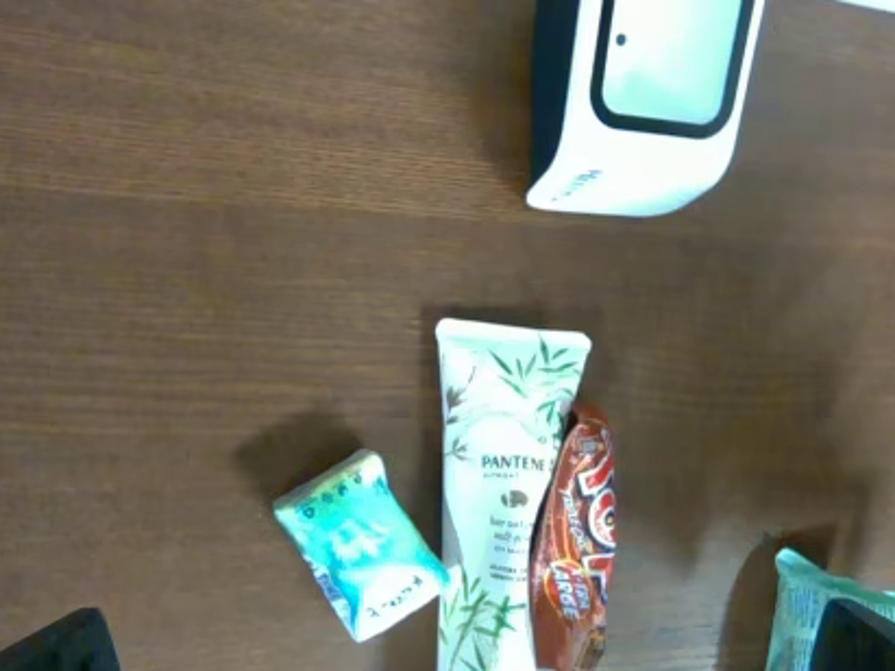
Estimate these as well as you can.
I'm about to grab the green packet seen at (377, 569). How wide is it? Give it in cm. 5.1
What's the as-the-crow-flies distance from the green packet seen at (377, 569) to the tube seen at (508, 367)? Give it in cm. 11.1
Please, the length of the green packet seen at (377, 569)? Give it in cm. 7.4
How far does the camera sit from the green packet seen at (377, 569)? Give it in cm. 31.1
